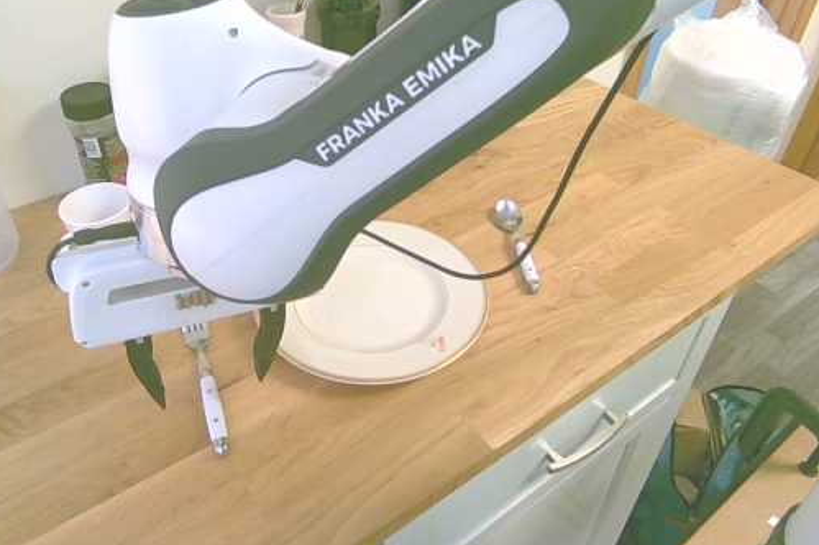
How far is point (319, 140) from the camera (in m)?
0.271
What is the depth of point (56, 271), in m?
0.449
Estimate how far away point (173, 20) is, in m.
0.350
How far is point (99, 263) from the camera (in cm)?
44.4
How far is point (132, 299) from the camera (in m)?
0.468
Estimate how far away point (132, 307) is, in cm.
47.2
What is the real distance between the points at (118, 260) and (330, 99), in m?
0.250
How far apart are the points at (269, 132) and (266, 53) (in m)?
0.105
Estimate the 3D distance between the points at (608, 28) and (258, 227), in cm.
16.4
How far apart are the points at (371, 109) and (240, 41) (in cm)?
13.7
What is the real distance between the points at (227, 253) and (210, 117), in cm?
11.7
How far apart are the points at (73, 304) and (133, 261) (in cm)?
5.2
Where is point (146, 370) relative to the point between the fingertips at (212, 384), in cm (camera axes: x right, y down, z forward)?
-4.2, -2.6, -5.4
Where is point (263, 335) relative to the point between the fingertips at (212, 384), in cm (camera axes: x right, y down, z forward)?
4.9, -4.9, -2.7
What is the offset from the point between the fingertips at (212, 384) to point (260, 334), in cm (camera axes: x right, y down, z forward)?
4.7, -5.1, -3.0
